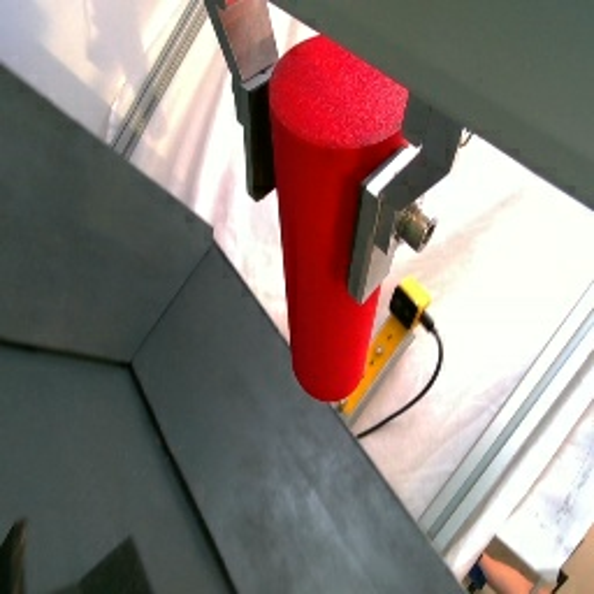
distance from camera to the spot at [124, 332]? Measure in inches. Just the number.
19.1
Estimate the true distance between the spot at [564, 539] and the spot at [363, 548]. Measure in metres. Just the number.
0.214
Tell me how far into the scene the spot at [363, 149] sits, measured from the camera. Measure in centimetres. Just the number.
11.7
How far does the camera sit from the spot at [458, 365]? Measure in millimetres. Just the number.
538
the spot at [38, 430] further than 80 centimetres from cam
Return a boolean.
false
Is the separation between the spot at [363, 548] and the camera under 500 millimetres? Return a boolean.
true
